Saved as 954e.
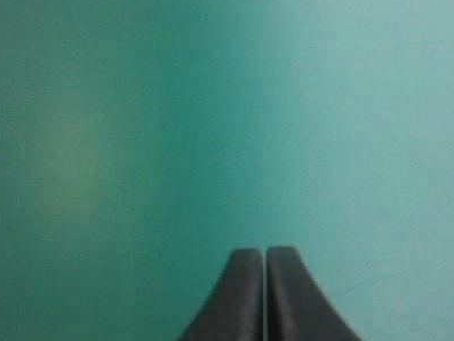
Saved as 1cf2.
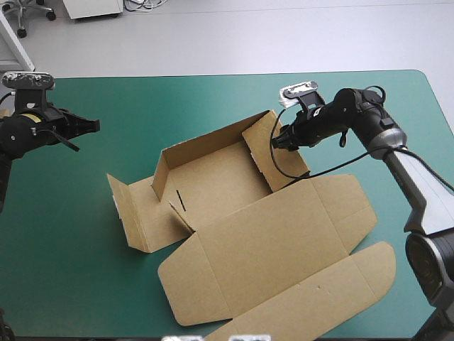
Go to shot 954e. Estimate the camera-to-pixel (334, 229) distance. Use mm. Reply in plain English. 380 mm.
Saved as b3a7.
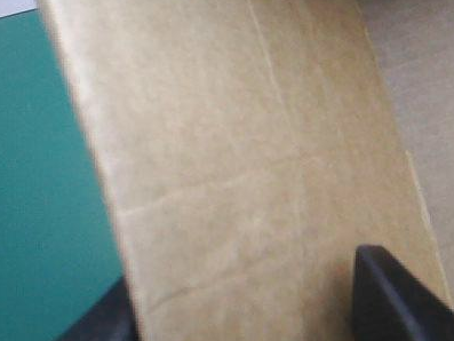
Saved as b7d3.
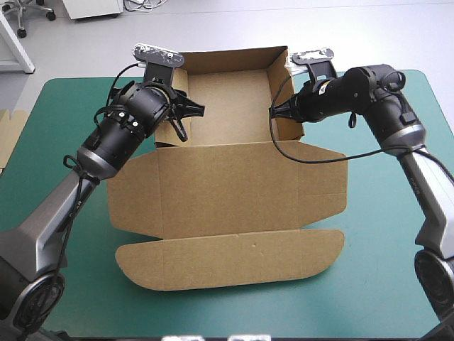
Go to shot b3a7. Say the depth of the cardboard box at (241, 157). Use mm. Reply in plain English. Roughly 109 mm from the viewpoint.
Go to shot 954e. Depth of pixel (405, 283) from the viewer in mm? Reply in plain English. Somewhere near 363 mm.
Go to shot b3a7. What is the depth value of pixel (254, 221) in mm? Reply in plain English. 108 mm, roughly.
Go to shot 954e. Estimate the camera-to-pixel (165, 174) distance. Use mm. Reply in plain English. It's roughly 404 mm from the lens.
